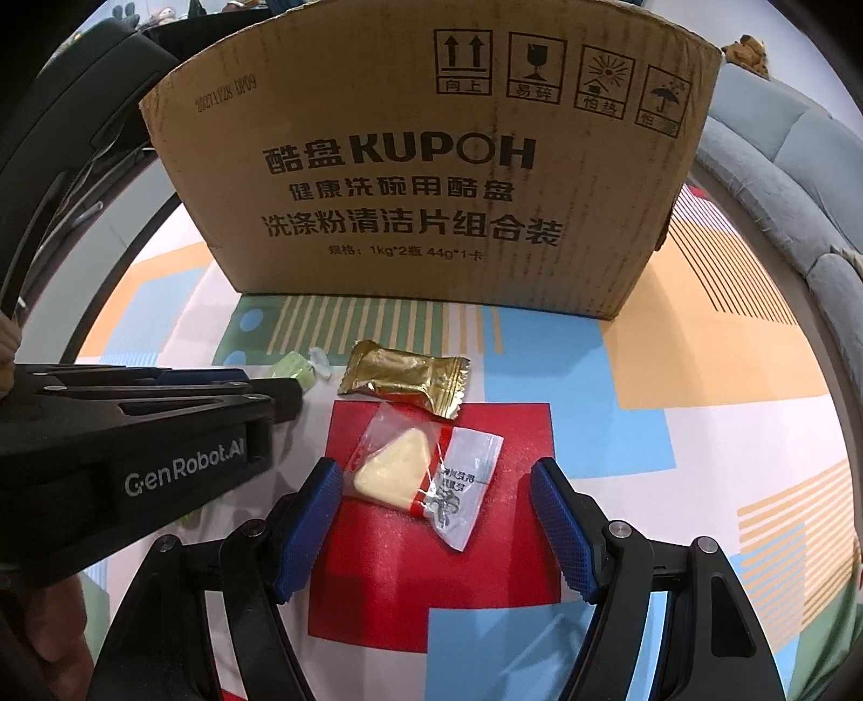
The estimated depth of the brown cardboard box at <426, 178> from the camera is 108mm.
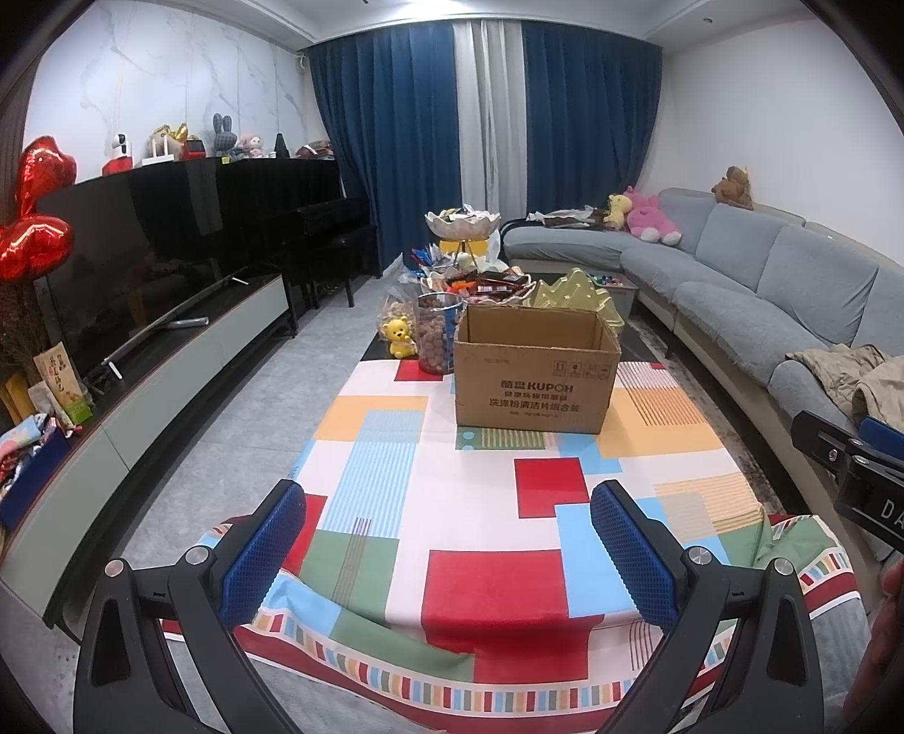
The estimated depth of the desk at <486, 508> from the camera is 415mm.
